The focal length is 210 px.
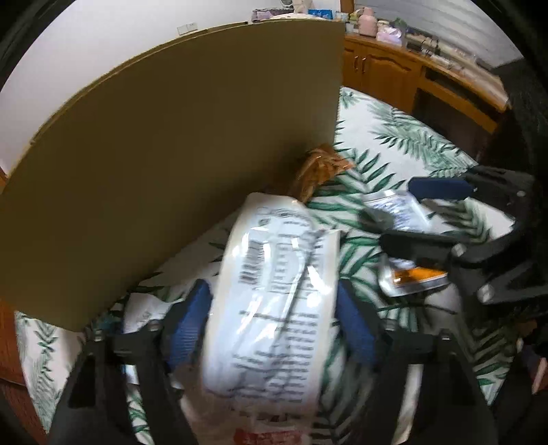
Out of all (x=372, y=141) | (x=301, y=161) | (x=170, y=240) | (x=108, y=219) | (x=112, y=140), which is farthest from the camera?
(x=372, y=141)

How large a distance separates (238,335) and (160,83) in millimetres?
116

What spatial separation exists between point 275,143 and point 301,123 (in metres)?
0.026

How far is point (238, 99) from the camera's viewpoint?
0.305ft

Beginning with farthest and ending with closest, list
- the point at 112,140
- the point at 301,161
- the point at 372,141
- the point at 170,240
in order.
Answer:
the point at 372,141, the point at 301,161, the point at 170,240, the point at 112,140

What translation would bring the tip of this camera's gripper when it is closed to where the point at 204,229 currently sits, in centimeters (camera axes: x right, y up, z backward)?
(-4.9, 3.3, -2.0)

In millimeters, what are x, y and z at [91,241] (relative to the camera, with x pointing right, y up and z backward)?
(-98, -8, -83)

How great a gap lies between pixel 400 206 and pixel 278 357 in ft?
0.420

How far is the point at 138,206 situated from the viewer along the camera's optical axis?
3.74 inches

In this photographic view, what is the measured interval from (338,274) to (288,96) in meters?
0.116

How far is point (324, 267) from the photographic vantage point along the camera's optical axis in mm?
114

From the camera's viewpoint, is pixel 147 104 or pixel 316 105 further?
pixel 316 105

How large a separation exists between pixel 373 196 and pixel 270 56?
0.117m

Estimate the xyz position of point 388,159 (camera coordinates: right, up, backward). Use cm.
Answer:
(11.6, 6.8, -17.8)

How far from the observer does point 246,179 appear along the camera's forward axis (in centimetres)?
14.4

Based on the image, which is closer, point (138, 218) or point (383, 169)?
point (138, 218)

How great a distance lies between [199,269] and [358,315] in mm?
104

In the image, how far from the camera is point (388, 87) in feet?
2.954

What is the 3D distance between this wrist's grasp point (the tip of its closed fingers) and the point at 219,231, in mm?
54

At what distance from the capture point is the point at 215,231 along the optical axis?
152 mm

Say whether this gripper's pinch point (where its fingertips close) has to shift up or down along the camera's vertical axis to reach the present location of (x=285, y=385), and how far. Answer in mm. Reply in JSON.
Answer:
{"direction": "down", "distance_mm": 45}

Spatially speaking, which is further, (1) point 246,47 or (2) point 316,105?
(2) point 316,105

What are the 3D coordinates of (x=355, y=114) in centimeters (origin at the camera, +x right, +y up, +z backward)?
(10.5, 14.3, -22.5)

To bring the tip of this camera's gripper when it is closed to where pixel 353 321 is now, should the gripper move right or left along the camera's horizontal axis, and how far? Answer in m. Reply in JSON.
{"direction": "right", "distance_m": 0.038}

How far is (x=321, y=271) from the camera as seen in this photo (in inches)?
4.46

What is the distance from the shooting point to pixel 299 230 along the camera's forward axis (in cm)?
12.0

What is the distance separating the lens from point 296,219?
4.91 inches
